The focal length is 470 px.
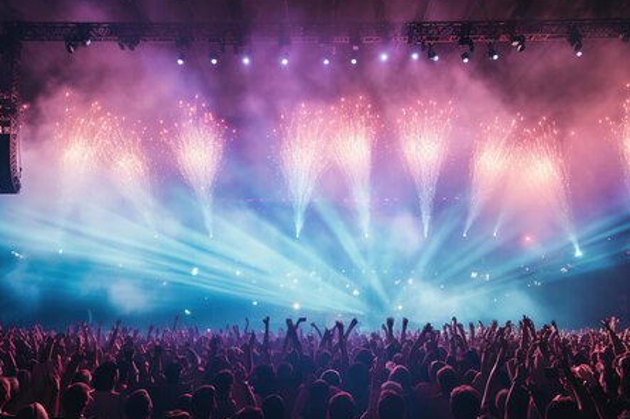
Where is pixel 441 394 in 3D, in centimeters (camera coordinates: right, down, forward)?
(127, 185, 465)

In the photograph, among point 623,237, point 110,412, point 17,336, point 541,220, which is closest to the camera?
point 110,412

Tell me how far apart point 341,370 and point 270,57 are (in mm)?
10575

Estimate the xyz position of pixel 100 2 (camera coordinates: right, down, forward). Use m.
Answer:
(-5.40, -5.25, 11.93)

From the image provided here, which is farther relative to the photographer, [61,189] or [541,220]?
[541,220]

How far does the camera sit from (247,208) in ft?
72.3

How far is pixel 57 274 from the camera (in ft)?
60.8

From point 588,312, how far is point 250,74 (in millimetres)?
17010

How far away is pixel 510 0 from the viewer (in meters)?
11.9

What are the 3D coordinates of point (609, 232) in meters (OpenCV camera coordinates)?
(11.92, 0.92, 18.64)

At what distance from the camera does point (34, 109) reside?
16378 millimetres

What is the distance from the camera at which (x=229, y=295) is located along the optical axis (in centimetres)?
2240

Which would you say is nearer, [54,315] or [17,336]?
[17,336]

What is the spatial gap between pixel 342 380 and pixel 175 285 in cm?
1694

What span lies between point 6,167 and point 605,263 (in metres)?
21.0

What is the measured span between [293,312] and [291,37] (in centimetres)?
1524

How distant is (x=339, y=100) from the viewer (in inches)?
676

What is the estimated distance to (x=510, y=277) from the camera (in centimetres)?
2363

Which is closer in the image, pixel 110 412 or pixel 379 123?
pixel 110 412

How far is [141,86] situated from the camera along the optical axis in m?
15.4

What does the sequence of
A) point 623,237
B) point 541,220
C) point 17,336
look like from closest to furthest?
point 17,336 < point 623,237 < point 541,220

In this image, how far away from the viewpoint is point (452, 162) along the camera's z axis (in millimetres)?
20879

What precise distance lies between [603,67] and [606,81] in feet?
2.88
